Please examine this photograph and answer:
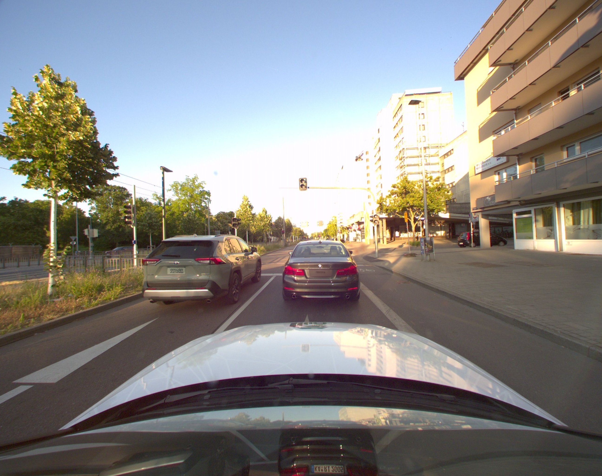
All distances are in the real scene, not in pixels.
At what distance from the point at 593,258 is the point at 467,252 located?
5643 mm

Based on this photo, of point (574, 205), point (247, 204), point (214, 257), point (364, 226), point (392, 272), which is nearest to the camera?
point (214, 257)

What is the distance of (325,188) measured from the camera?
16772 mm

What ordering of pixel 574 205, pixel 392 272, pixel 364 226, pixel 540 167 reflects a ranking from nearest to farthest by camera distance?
1. pixel 392 272
2. pixel 574 205
3. pixel 540 167
4. pixel 364 226

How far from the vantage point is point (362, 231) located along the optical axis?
55.1 metres

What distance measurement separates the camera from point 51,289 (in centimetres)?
639

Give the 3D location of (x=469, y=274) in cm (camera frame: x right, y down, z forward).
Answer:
(554, 125, 761)

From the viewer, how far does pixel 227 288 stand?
497cm

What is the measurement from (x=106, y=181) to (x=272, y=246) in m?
26.5

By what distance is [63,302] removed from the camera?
516 centimetres

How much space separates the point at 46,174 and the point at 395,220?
48564mm

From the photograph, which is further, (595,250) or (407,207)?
(407,207)

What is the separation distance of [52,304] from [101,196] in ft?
12.0

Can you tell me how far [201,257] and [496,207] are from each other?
19.3 meters

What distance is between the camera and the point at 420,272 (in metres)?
8.48

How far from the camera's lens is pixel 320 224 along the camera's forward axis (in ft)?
246

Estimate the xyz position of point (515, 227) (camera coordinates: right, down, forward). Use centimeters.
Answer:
(1355, -57, 1455)

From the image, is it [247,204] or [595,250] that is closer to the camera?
[595,250]

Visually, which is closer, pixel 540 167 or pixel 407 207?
pixel 540 167

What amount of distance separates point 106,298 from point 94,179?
367 centimetres

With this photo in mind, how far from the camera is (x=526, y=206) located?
13.7 m

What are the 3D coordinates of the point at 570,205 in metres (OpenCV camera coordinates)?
(13.75, -1.58, 11.67)

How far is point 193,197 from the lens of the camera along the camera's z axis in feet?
208
